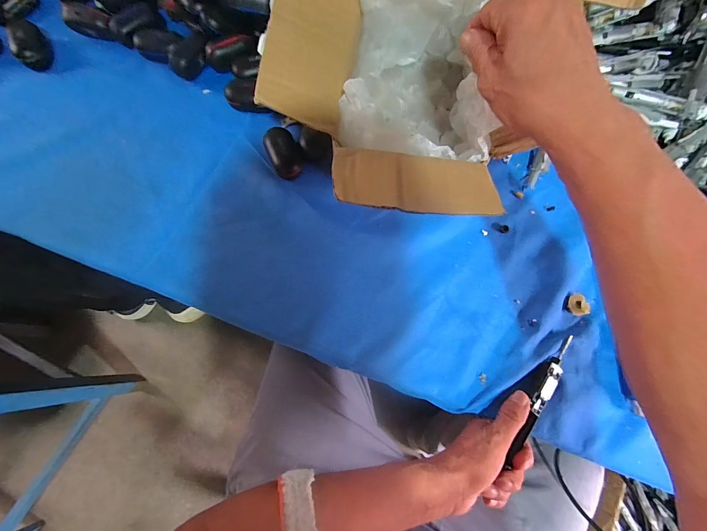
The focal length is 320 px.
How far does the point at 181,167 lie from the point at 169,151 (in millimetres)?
31

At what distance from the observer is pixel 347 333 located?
0.356 m

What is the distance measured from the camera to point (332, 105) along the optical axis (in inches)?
11.73

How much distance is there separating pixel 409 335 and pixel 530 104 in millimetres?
243

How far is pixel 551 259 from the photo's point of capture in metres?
0.377

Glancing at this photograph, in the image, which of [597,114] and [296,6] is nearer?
[597,114]

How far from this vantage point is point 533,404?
32.7 centimetres

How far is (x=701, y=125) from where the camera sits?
1.263 feet

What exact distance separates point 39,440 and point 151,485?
0.371 meters

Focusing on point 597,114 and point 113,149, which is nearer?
point 597,114

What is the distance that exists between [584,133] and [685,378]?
0.478 ft

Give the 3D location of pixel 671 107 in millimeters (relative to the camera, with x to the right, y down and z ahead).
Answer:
(379, -188, 377)

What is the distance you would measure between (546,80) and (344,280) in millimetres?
255

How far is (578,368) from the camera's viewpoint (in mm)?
349

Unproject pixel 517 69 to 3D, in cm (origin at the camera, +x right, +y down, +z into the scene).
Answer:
(10.8, -13.0, 20.9)

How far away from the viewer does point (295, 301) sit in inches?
14.41

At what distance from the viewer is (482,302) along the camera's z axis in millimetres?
368

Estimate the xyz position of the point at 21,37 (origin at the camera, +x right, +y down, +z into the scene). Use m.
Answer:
(-0.425, -0.292, 0.405)

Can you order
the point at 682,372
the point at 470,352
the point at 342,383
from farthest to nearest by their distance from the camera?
the point at 342,383
the point at 470,352
the point at 682,372

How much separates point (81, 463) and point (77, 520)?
13.0 centimetres

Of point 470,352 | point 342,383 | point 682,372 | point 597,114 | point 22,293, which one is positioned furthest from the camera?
point 22,293

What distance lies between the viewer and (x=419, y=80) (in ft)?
1.330

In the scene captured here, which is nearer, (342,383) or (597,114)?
(597,114)
